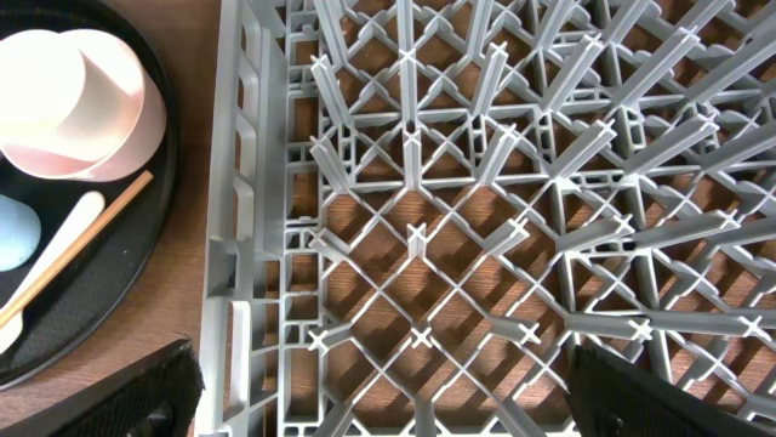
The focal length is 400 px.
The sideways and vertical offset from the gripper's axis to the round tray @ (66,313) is 25.1 centimetres left and 12.4 centimetres down.
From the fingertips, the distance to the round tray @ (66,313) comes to 32.9 centimetres.
